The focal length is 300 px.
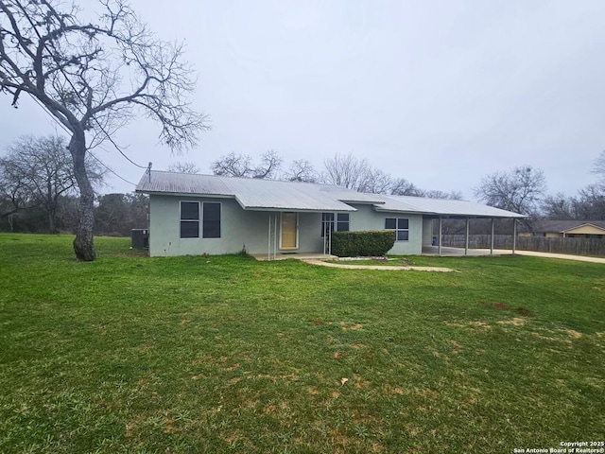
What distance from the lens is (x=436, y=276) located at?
8.65 meters

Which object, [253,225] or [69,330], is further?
[253,225]

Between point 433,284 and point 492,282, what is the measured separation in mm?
2075

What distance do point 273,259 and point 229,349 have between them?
24.5ft

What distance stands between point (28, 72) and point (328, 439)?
13196 millimetres

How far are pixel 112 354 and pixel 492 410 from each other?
356 cm

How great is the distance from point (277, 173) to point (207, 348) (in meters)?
33.8

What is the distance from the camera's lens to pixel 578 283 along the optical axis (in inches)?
344

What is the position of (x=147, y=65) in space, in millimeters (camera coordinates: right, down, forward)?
(-6011, -6268, 11664)

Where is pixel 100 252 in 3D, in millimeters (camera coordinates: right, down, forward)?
(-7986, 991, 11867)

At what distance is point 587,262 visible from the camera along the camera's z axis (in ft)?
50.4

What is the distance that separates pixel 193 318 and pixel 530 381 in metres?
4.06

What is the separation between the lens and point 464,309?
210 inches

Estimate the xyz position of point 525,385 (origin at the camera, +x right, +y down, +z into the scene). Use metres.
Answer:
(2.08, 1.48, 2.80)

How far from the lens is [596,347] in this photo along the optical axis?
386 cm

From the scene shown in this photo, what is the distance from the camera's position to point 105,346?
3.27m

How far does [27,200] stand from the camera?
87.4ft

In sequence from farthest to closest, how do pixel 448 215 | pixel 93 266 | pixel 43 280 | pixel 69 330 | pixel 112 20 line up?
pixel 448 215 > pixel 112 20 > pixel 93 266 > pixel 43 280 > pixel 69 330

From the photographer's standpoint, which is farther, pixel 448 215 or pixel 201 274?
pixel 448 215

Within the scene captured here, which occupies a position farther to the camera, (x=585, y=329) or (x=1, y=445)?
(x=585, y=329)

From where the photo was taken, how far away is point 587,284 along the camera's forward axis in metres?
8.64

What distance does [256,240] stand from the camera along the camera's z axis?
40.3 ft

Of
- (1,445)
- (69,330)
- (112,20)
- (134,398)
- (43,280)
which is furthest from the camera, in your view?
(112,20)
